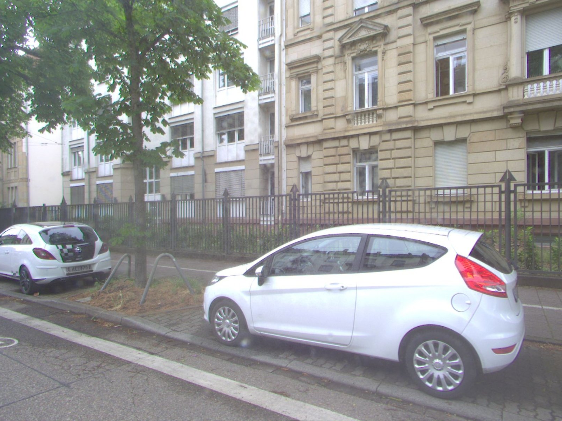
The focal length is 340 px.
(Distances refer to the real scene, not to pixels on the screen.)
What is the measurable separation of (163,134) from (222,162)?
12297mm

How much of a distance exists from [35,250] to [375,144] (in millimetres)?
11723

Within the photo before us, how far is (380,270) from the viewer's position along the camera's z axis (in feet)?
13.5

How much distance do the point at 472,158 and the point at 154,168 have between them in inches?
428

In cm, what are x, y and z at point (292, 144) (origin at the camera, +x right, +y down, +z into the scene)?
(56, -304, 1646)

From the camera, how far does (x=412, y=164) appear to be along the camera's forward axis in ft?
43.6

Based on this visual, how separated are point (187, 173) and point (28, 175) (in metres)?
22.0

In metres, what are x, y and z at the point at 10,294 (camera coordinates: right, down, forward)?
(-5.73, 1.73, 7.55)

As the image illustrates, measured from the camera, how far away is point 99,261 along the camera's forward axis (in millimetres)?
8288

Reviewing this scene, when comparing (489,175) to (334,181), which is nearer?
(489,175)

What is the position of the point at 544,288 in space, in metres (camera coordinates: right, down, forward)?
(4.97, 1.42, 6.23)

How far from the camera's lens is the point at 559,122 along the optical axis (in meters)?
10.8

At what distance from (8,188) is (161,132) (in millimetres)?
37555

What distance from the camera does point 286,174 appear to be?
1689 centimetres

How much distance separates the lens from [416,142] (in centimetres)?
1336

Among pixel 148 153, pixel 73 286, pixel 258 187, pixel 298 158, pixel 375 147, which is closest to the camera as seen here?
pixel 148 153

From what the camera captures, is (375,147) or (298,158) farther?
(298,158)

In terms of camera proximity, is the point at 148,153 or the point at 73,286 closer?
the point at 148,153

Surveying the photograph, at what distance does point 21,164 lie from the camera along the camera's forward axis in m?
33.4

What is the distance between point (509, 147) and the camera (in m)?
11.6

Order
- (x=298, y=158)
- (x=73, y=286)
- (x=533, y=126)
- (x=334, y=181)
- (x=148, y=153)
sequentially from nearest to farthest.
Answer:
(x=148, y=153)
(x=73, y=286)
(x=533, y=126)
(x=334, y=181)
(x=298, y=158)

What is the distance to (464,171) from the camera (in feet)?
41.3

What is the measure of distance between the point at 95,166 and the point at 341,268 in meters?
26.3
